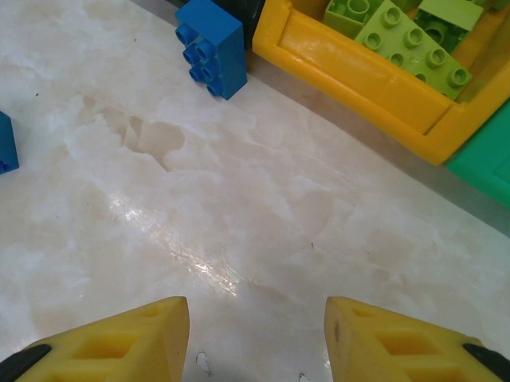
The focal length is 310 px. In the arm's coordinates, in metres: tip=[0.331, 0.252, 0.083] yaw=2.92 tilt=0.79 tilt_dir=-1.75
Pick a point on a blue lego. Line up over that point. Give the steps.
Blue lego: at (212, 46)
Going straight down, the gripper lands at: (262, 309)
Gap right in the picture ≈ -0.022 m
Gap up in the picture ≈ 0.126 m
Picture right, in the arm's axes = (cos(yaw), sin(yaw)) = (cos(2.92), sin(2.92)) = (-0.976, 0.220)
Picture up, in the arm's axes = (-sin(yaw), cos(yaw)) = (-0.220, -0.976)
Move = gap right · picture right + gap up · picture up = -0.022 · (-0.976, 0.220) + 0.126 · (-0.220, -0.976) = (-0.006, -0.128) m
Goal = tip + move = (0.331, 0.252) + (-0.006, -0.128) = (0.325, 0.124) m
Length of the move = √((-0.006)² + (-0.128)²) = 0.128 m
Lined up before moving (within 0.02 m)? 0.128 ≥ 0.02, so no
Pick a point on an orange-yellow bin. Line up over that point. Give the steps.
Orange-yellow bin: at (358, 76)
Going straight down, the gripper lands at: (262, 309)
Gap right in the picture ≈ 0.051 m
Gap up in the picture ≈ 0.110 m
Picture right, in the arm's axes = (cos(yaw), sin(yaw)) = (cos(2.92), sin(2.92)) = (-0.976, 0.220)
Picture up, in the arm's axes = (-sin(yaw), cos(yaw)) = (-0.220, -0.976)
Move = gap right · picture right + gap up · picture up = 0.051 · (-0.976, 0.220) + 0.110 · (-0.220, -0.976) = (-0.074, -0.096) m
Goal = tip + move = (0.331, 0.252) + (-0.074, -0.096) = (0.257, 0.156) m
Length of the move = √((-0.074)² + (-0.096)²) = 0.121 m
Lined up before moving (within 0.02 m)? 0.121 ≥ 0.02, so no
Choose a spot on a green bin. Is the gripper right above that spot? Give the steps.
Green bin: at (490, 167)
Going straight down, the gripper lands at: (262, 309)
Gap right in the picture ≈ 0.106 m
Gap up in the picture ≈ 0.060 m
Picture right, in the arm's axes = (cos(yaw), sin(yaw)) = (cos(2.92), sin(2.92)) = (-0.976, 0.220)
Picture up, in the arm's axes = (-sin(yaw), cos(yaw)) = (-0.220, -0.976)
Move = gap right · picture right + gap up · picture up = 0.106 · (-0.976, 0.220) + 0.060 · (-0.220, -0.976) = (-0.117, -0.035) m
Goal = tip + move = (0.331, 0.252) + (-0.117, -0.035) = (0.214, 0.217) m
Length of the move = √((-0.117)² + (-0.035)²) = 0.122 m
Lined up (within 0.02 m)? 0.122 ≥ 0.02, so no
